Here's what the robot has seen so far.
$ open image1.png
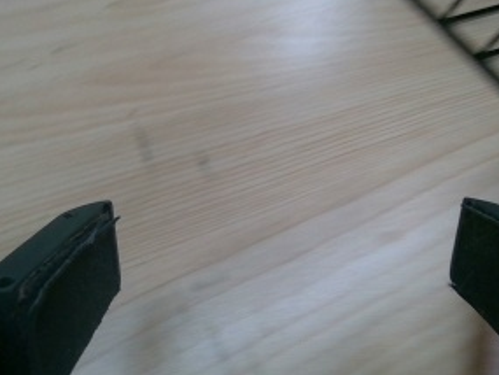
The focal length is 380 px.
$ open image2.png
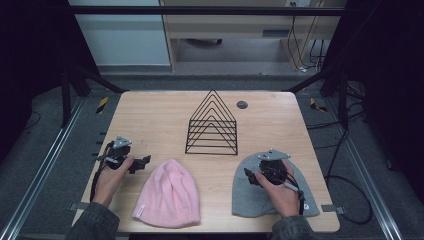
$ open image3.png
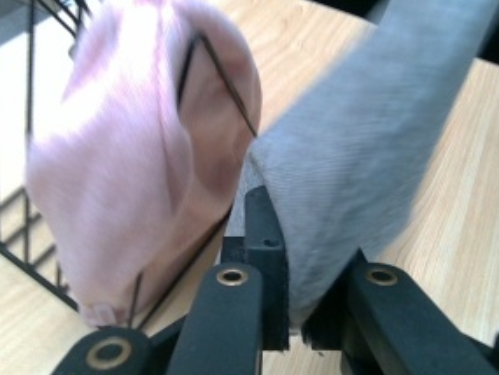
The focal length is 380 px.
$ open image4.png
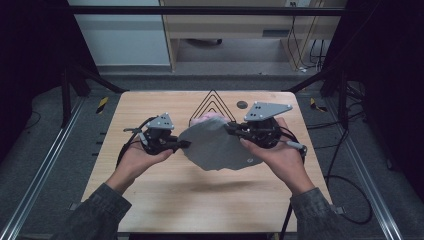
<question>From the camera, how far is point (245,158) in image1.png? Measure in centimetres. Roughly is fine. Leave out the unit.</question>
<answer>16</answer>
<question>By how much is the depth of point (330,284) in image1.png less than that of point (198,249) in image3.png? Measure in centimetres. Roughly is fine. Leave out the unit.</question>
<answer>16</answer>
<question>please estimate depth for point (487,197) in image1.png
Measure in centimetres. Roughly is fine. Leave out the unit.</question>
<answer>16</answer>
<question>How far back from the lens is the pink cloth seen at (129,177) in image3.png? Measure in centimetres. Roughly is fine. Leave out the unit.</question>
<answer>15</answer>
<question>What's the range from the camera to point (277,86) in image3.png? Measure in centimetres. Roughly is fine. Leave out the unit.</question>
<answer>42</answer>
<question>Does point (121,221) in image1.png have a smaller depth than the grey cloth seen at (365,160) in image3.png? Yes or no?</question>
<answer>No.</answer>
